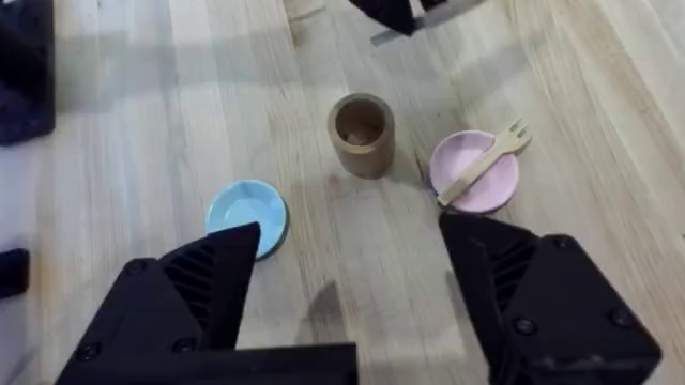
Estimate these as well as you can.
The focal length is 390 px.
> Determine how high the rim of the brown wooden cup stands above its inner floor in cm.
4.7
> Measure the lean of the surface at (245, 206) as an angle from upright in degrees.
88
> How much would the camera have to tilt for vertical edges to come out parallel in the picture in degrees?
72
